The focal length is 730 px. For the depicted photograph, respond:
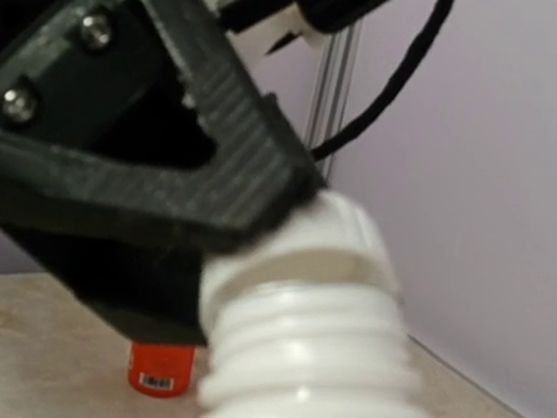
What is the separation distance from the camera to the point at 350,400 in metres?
0.080

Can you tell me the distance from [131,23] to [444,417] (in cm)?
58.8

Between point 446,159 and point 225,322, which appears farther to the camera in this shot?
point 446,159

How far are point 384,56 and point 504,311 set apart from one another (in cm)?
35.0

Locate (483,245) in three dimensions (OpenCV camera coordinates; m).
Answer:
(0.217, 0.040, 0.758)

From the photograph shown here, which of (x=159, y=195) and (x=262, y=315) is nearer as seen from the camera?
(x=262, y=315)

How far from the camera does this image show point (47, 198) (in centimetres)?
12.0

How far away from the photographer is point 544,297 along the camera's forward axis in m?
0.691

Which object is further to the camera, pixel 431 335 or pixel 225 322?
pixel 431 335

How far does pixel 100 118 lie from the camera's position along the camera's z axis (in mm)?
143

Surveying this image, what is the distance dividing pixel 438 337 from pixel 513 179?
0.203 meters

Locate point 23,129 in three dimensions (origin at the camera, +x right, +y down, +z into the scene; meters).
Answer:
(-0.049, -0.015, 0.136)

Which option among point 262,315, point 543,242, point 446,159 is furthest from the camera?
point 446,159

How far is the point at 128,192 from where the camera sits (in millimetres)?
112

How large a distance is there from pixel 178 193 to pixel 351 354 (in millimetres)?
39

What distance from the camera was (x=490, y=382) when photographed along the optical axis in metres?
0.747

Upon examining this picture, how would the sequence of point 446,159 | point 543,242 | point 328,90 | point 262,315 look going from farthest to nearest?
point 328,90
point 446,159
point 543,242
point 262,315

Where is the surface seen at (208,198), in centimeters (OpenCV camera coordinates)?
(-1.0, -0.2, 10.6)

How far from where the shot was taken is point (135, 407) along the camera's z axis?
0.579 m

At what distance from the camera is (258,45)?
0.678ft

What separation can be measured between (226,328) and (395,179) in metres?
0.794

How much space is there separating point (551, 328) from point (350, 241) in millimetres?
647

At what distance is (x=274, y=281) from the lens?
100 millimetres
